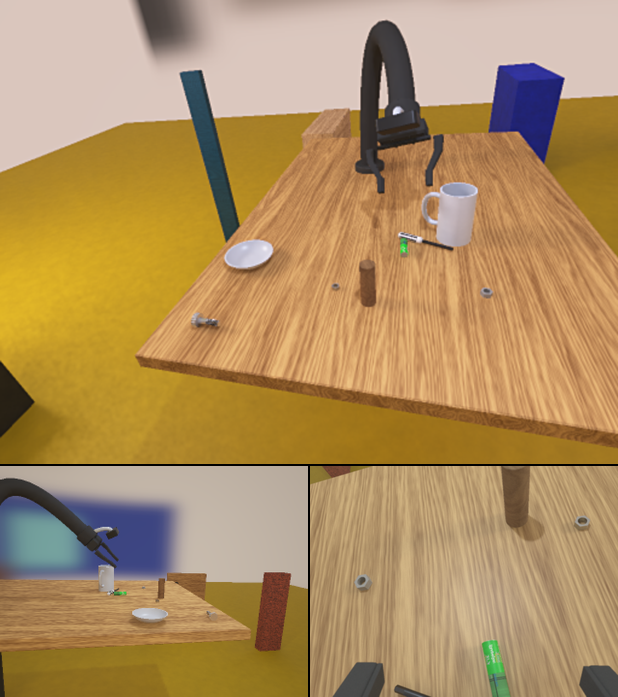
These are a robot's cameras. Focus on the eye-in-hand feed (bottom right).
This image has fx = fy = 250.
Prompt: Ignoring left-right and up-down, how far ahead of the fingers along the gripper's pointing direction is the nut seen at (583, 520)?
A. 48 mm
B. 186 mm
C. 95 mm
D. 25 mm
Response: B.

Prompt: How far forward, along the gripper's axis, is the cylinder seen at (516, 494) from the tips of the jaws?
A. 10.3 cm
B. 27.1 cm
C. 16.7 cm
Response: C.

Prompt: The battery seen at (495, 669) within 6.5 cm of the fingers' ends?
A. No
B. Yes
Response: A.

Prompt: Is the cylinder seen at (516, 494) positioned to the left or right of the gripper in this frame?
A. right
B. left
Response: A.

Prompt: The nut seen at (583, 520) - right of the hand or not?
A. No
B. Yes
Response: B.

